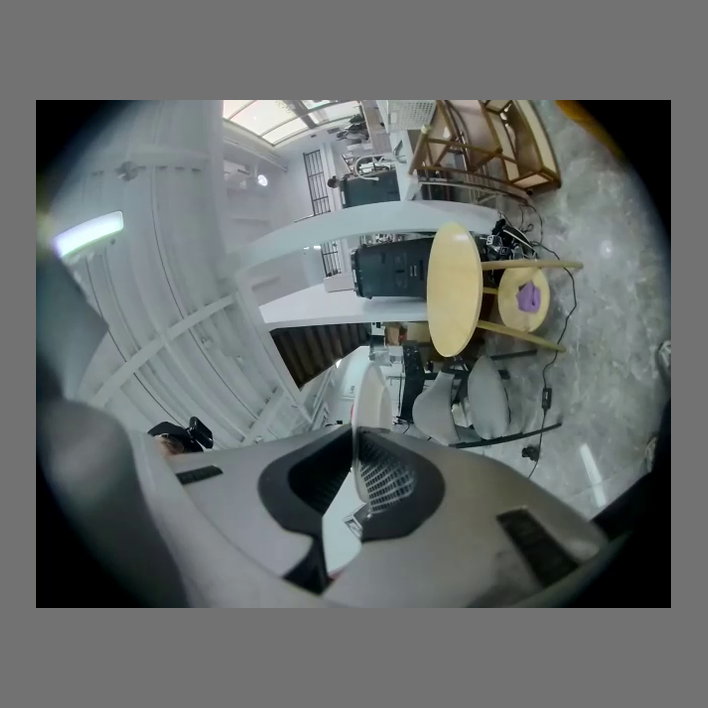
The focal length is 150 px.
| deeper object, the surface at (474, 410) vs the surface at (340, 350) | surface at (340, 350) |
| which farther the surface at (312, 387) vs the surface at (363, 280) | surface at (312, 387) |
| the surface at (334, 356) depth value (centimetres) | 325 |
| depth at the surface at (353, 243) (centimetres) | 541 |
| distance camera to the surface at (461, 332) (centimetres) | 44 |
